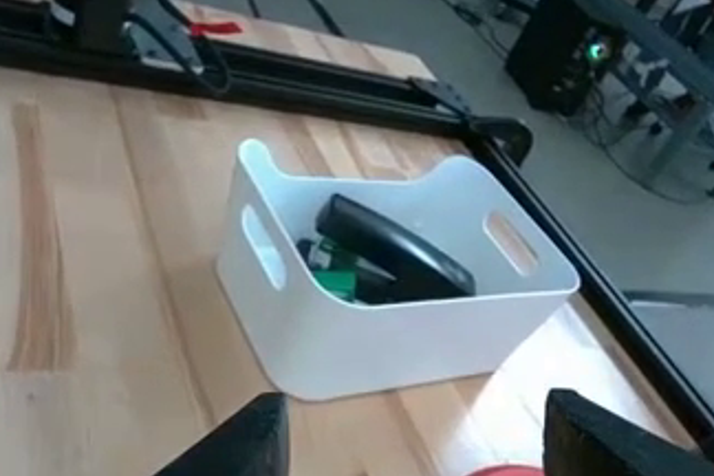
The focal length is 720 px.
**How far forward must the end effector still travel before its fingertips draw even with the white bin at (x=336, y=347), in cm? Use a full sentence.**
Along where the gripper points, the separation between its tips and the white bin at (x=336, y=347) is 23.6 cm.

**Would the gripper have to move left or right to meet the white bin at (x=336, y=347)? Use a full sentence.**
The white bin at (x=336, y=347) is positioned to the gripper's left.

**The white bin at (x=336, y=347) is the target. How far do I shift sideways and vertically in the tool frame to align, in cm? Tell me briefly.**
Shift 2.5 cm left and 8.9 cm down.

